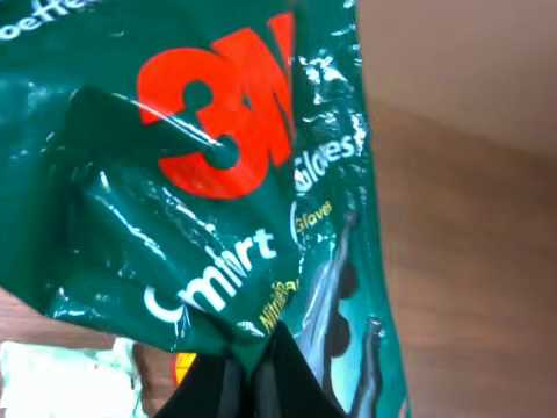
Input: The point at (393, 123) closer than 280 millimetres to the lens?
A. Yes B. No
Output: B
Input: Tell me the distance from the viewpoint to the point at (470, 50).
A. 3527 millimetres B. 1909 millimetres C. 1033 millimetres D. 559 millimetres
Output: D
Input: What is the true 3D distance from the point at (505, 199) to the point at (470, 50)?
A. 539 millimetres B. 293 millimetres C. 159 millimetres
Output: B
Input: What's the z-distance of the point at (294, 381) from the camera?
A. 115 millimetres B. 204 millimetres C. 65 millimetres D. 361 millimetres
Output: C
